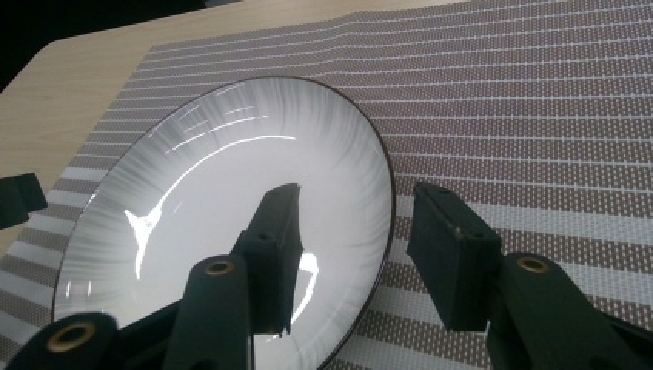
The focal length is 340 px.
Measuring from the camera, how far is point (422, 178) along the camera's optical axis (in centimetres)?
17.2

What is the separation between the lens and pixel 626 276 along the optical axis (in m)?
0.12

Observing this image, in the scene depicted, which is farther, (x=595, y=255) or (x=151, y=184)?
(x=151, y=184)

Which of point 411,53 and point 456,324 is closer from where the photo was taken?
point 456,324

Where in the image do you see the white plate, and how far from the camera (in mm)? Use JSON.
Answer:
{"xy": [224, 201], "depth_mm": 208}

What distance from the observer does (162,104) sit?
0.29 metres

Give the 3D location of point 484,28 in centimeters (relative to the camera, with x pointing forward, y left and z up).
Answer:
(21.0, -10.0, 9.8)

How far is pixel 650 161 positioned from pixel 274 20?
27.6 cm

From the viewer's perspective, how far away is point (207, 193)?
0.710 ft

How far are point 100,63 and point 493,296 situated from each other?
0.45 m

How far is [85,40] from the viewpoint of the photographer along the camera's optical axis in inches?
16.61

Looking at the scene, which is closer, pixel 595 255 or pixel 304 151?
pixel 595 255

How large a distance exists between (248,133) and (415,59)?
0.12 m

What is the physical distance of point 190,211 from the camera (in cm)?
21.4

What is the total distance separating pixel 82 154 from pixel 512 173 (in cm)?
33.1

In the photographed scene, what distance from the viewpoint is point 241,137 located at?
220 millimetres

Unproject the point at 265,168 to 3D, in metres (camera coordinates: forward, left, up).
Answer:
(0.210, 0.038, 0.010)

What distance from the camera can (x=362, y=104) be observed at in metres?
0.21
